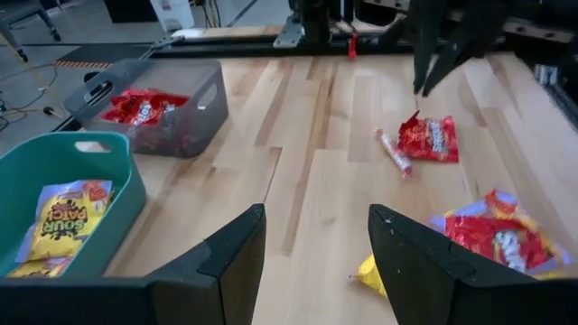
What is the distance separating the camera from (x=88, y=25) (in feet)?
12.776

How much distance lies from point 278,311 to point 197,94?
0.884ft

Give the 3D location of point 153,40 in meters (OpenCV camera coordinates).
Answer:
(-1.580, -1.427, 3.310)

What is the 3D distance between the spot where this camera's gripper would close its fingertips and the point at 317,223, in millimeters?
199

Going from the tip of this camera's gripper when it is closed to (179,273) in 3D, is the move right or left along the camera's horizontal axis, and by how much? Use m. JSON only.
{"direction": "left", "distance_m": 0.033}

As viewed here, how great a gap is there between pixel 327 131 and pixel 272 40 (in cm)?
32.3

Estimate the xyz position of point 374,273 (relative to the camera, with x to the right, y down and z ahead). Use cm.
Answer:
(6.8, 8.8, 23.8)

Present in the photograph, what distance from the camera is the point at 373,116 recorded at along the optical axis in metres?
0.423

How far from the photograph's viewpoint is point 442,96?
441mm

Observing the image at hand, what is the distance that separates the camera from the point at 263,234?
3.82 inches

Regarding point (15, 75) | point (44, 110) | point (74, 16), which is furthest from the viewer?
point (74, 16)

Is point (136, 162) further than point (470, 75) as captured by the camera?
No

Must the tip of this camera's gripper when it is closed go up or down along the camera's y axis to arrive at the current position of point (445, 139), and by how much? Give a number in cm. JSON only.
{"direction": "up", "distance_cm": 5.1}

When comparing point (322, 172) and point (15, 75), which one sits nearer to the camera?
point (322, 172)

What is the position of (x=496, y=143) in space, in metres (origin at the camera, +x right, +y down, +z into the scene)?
(0.251, -0.026, 0.356)

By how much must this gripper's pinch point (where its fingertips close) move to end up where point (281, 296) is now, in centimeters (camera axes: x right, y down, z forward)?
(-1.9, 9.5, 14.4)

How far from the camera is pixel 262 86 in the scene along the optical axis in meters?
0.523

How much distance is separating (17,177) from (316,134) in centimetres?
35.5

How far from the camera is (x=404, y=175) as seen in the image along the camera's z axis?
0.336 m

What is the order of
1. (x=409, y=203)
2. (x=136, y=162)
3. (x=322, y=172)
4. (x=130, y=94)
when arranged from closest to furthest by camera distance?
(x=409, y=203) → (x=322, y=172) → (x=136, y=162) → (x=130, y=94)

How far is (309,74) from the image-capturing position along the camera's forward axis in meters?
0.535

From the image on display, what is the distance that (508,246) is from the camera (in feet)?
0.764

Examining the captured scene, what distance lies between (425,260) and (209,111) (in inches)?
15.05

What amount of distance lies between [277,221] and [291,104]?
8.81 inches

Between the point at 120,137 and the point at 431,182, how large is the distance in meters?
0.345

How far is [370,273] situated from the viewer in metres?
0.239
